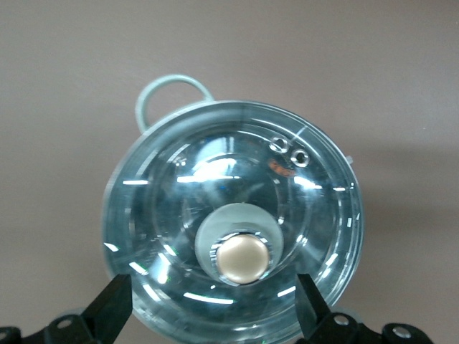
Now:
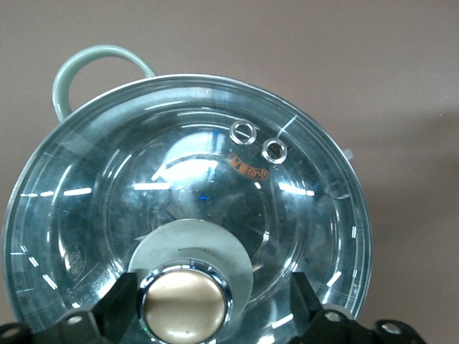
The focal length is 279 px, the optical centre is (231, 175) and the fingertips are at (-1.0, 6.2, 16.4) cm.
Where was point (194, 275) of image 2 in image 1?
[248, 238]
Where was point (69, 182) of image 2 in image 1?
[142, 175]
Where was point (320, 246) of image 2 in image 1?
[323, 231]
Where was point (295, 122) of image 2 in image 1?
[313, 135]
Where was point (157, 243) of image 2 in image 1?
[219, 218]
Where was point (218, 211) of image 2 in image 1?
[244, 198]
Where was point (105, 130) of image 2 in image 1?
[174, 136]
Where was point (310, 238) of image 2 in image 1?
[316, 224]
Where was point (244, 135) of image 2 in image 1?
[280, 146]
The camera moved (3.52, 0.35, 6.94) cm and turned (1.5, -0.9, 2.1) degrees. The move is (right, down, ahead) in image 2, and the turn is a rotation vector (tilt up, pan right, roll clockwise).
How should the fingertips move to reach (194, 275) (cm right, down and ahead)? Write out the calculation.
Match in image 1: (248, 238)
Lens distortion: small
Without the rotation = (248, 238) rotated by (-1.5, 0.9, -2.1) degrees = (255, 245)
Shift in x = 255 − 194 = 61 px
Pixels from centre = 255 − 231 = 24 px
Depth = (focal length × move right − pixels from centre × move ahead) / shift = (279 × 3.52 − 24 × 6.94) / 61 = (982.08 − 166.56) / 61 = 815.52 / 61 = 13.4 cm
Right of the camera = (x − centre x) × depth / focal length = (194 − 231) × 13.4 / 279 = -1.8 cm
Down from the camera = (y − centre y) × depth / focal length = (275 − 175) × 13.4 / 279 = 4.8 cm
Offset = (right, down, depth) − fingertips = (-1.8, 4.8, 13.4) − (-1.0, 6.2, 16.4) = (-0.8, -1.4, -3.0) cm
Would the fingertips close on that exact spot? maybe
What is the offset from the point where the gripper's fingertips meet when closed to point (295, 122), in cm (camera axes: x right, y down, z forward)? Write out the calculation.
Match in image 1: (313, 135)
Lens distortion: small
Without the rotation = (313, 135) rotated by (-1.5, 0.9, -2.1) degrees = (316, 139)
Shift in x = 316 − 295 = 21 px
Pixels from centre = 316 − 231 = 85 px
Depth = (focal length × move right − pixels from centre × move ahead) / shift = (279 × 3.52 − 85 × 6.94) / 21 = (982.08 − 589.9) / 21 = 392.18 / 21 = 18.7 cm
Right of the camera = (x − centre x) × depth / focal length = (295 − 231) × 18.7 / 279 = 4.3 cm
Down from the camera = (y − centre y) × depth / focal length = (122 − 175) × 18.7 / 279 = -3.6 cm
Offset = (right, down, depth) − fingertips = (4.3, -3.6, 18.7) − (-1.0, 6.2, 16.4) = (5.3, -9.8, 2.3) cm
Would the fingertips close on that exact spot? no
